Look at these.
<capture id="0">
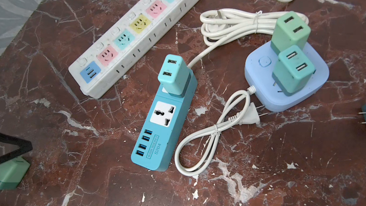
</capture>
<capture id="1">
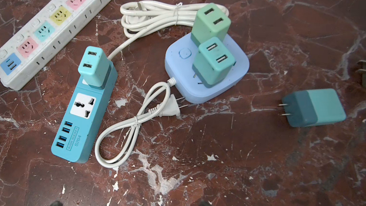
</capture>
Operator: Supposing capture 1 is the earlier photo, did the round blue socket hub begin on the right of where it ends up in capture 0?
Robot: No
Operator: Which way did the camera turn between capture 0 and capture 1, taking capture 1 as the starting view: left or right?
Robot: Left
